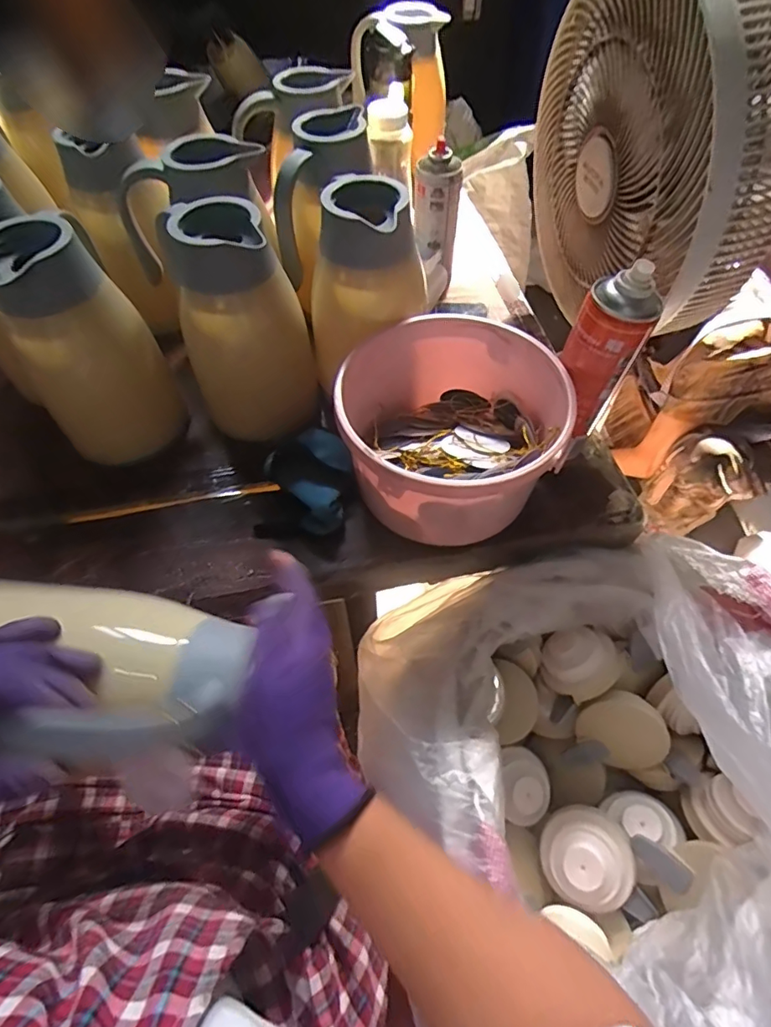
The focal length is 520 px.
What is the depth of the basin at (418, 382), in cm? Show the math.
Edges: (334, 413), (576, 413)
Physical span: about 24.4 cm
Apparent span = 576 - 334 = 242 px
Distance from the camera = focal length * physical span / apparent span = 520 * 24.4 / 242 = 52.4 cm
